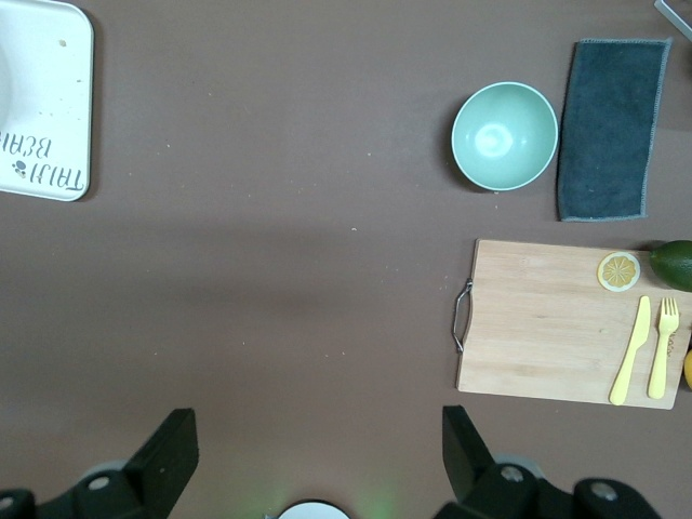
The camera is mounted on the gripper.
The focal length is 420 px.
Prompt: How far should the jaws open to grab the lemon slice at x=619, y=269, in cm? Format: JSON
Response: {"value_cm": 5.9}

Prompt: Find the depth of the lemon slice at x=619, y=269. Use cm. Format: JSON
Response: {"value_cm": 58.8}

Prompt: Between the yellow knife at x=642, y=323 and the plate at x=47, y=37, what's the distance, in cm? Format: JSON
Response: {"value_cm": 94.0}

